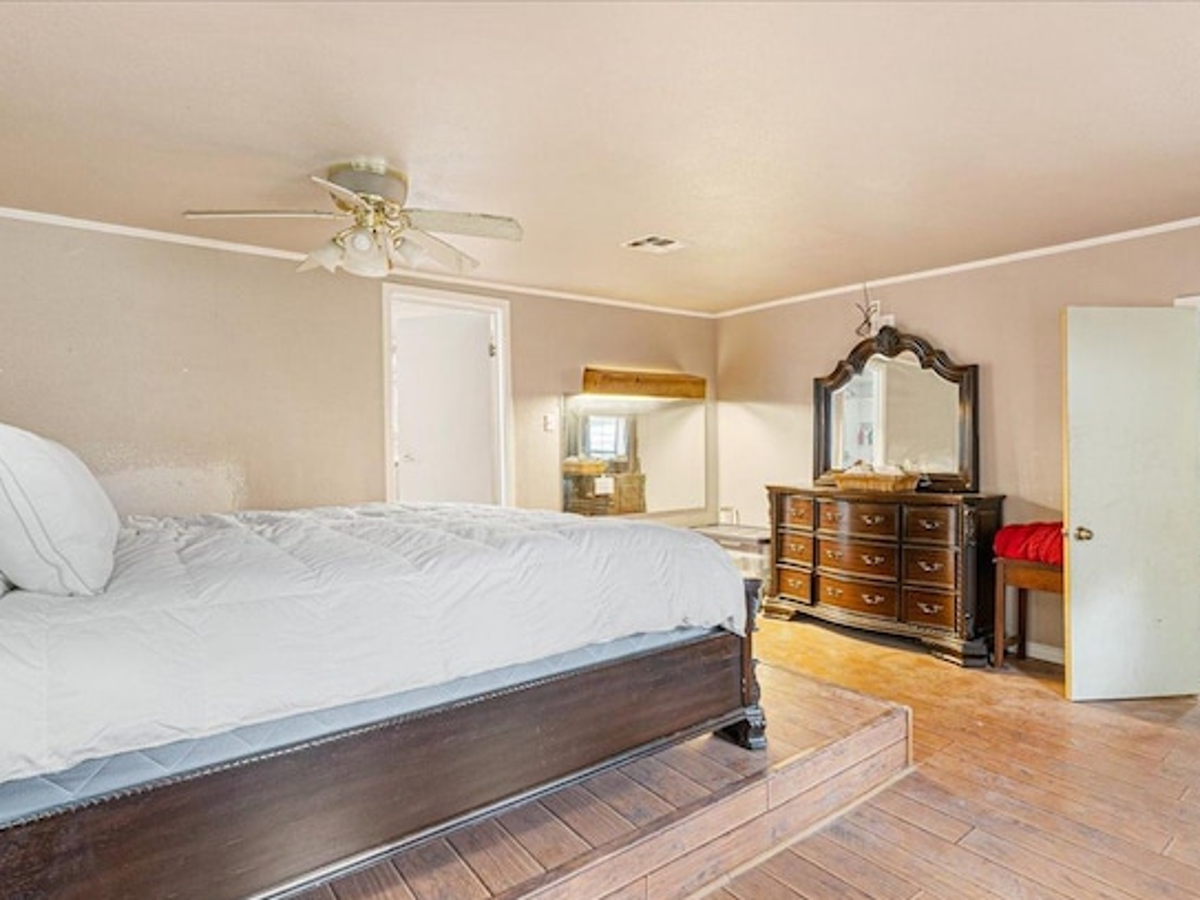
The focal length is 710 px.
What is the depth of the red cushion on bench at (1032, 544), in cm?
390.6
